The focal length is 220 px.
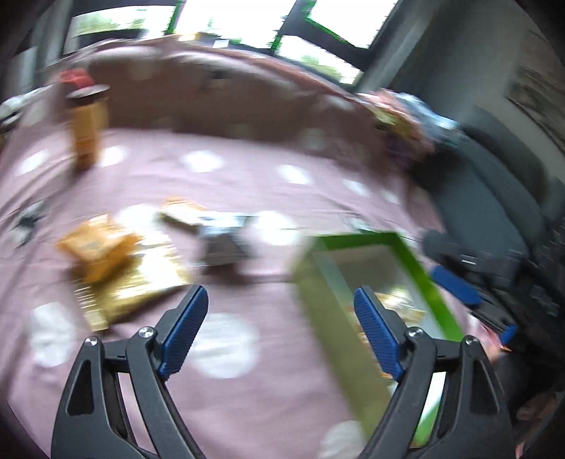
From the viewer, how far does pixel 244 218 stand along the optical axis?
0.864 ft

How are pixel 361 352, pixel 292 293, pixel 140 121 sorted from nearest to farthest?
pixel 361 352, pixel 292 293, pixel 140 121

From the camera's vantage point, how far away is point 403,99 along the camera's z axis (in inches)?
27.82

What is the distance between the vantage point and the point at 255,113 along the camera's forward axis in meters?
0.512

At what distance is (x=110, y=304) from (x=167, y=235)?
118 mm

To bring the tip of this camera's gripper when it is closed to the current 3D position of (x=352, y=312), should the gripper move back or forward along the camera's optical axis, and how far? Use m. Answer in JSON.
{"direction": "forward", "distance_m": 0.055}

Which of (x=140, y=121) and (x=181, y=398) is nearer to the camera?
(x=181, y=398)

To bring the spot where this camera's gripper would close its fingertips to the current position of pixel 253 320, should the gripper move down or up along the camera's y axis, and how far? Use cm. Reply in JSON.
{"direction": "down", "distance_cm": 6.2}

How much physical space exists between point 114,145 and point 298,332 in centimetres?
46.0

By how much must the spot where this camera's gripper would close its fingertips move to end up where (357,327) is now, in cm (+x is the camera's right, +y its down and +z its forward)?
(6.9, 5.5, 4.8)

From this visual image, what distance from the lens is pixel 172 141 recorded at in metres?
0.376

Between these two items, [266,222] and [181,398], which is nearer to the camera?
[181,398]

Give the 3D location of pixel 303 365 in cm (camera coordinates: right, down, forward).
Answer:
(2.2, 14.5, 19.8)

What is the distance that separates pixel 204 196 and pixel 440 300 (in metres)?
0.409

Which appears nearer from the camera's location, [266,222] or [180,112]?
[266,222]

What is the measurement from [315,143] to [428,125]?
20.95 inches

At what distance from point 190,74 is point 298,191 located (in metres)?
0.399

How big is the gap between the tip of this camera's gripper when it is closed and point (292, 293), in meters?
0.139

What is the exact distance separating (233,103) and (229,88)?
45mm

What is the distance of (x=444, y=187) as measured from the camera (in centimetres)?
68.3

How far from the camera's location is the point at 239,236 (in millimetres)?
240

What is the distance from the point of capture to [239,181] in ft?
1.231

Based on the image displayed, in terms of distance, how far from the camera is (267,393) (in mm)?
164

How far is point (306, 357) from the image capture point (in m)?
0.206

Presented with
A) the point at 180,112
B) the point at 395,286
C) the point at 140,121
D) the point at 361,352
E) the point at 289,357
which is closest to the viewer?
the point at 361,352

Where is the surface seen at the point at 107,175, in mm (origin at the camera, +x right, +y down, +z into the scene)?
(-286, -89, 256)

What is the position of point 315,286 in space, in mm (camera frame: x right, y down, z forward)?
(35, 62, 233)
